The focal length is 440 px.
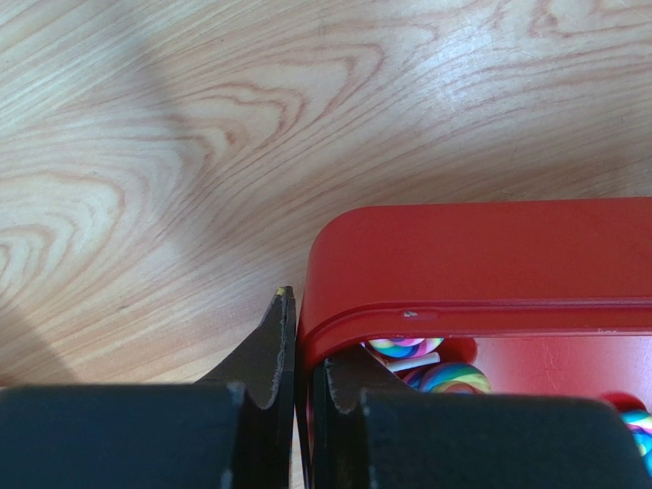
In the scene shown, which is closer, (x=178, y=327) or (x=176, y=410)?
(x=176, y=410)

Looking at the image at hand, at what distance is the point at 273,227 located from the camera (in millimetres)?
166

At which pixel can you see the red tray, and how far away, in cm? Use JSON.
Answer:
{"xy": [521, 255], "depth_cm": 10.7}

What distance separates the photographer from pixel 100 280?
0.547 feet

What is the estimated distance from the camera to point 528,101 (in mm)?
156

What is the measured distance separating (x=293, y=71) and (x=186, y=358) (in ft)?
0.409

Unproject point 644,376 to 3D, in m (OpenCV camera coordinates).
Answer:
(0.122, 0.051, 0.172)

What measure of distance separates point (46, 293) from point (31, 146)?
2.28 inches

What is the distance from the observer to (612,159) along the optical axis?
170 mm

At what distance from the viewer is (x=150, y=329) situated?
17.9 centimetres

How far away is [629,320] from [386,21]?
0.352 ft

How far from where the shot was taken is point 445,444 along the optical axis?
0.031m

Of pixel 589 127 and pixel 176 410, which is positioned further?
pixel 589 127

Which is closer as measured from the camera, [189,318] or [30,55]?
[30,55]

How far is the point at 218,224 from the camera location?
0.533 feet

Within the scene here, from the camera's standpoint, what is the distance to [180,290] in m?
0.173

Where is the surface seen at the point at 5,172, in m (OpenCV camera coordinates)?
(-0.110, -0.025, 0.145)

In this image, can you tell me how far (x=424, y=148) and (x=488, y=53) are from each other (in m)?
0.036
